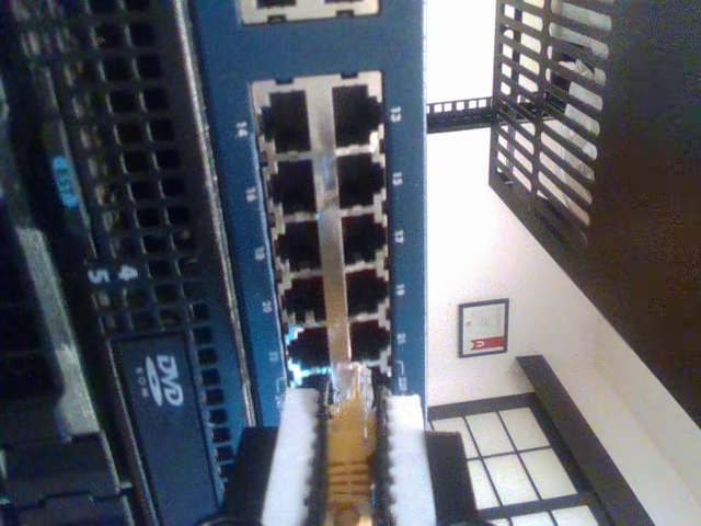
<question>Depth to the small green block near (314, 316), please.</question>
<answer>I don't see a small green block.</answer>
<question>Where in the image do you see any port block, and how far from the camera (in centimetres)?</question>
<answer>(330, 219), 14.8 centimetres</answer>
